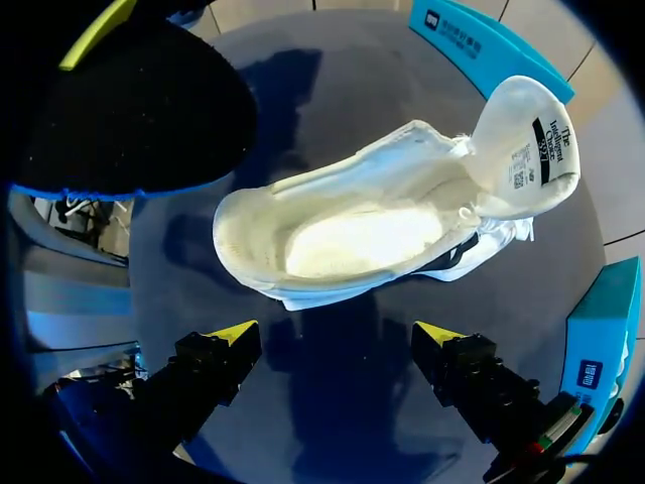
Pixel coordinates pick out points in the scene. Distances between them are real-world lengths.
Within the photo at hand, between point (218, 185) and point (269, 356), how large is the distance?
0.20 metres

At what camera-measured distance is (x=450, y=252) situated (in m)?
0.13

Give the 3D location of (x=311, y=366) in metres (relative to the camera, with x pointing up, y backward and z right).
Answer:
(-0.113, -0.179, -0.024)

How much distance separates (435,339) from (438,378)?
0.02m

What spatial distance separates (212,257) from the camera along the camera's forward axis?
20.0 centimetres

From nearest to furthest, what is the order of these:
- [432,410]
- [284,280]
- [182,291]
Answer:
[284,280] → [432,410] → [182,291]

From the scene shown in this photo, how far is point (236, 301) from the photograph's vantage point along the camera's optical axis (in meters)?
0.19

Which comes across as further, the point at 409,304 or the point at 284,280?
the point at 409,304

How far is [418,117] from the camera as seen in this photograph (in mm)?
232

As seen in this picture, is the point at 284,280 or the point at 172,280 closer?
the point at 284,280

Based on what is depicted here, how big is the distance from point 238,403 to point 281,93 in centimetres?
40.9

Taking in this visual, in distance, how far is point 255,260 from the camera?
8.9 cm

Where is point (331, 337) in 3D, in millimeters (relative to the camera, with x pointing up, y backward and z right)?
(-83, -185, -5)

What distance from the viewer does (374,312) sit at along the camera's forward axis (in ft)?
0.62

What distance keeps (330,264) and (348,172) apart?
0.269 feet

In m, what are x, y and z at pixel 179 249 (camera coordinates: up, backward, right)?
(-0.002, -0.203, -0.187)

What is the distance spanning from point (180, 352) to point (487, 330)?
266 mm

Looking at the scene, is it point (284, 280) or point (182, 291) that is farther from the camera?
point (182, 291)

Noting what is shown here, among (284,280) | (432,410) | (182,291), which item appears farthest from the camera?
(182,291)

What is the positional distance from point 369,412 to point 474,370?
0.17 meters

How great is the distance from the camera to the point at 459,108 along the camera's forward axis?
239 millimetres

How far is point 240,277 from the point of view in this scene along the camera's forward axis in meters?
0.08

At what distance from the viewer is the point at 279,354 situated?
182 millimetres
